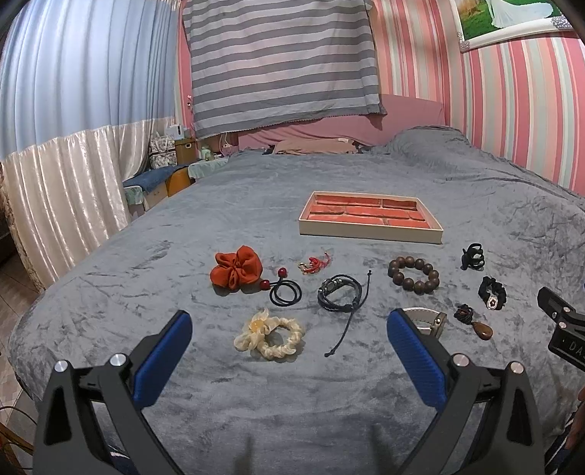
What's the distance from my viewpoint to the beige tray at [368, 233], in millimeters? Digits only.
488

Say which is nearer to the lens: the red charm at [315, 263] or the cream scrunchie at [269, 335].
cream scrunchie

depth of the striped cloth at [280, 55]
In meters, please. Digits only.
1.628

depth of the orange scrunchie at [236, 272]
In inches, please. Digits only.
14.3

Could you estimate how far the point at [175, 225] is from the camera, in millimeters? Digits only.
615

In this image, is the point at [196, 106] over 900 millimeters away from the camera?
yes

